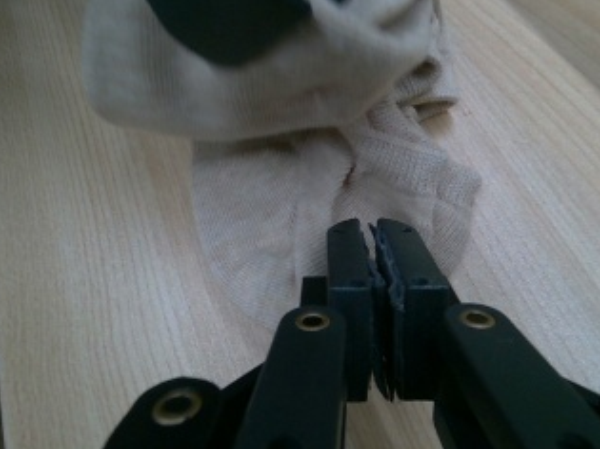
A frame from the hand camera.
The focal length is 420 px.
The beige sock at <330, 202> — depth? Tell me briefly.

It's about 10.6 cm away.

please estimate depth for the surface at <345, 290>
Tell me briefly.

Approximately 6.7 cm.

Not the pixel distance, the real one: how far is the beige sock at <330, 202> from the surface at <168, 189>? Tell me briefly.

Approximately 6.0 cm.

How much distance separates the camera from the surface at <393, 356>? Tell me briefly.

6.9 cm or so.

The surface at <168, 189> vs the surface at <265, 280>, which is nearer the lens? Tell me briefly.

The surface at <265, 280> is in front.

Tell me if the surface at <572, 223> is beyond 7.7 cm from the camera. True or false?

True

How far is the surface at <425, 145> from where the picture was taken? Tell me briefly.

It's roughly 10.8 cm from the lens.

